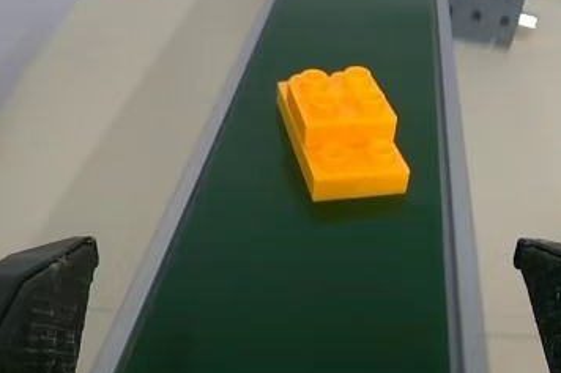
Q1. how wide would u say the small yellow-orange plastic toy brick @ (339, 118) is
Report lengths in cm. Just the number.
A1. 3.3

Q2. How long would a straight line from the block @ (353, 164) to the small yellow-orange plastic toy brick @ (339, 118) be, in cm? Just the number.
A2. 1.7

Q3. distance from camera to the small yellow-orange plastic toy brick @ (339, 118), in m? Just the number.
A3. 0.201

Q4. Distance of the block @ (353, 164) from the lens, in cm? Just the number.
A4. 19.4

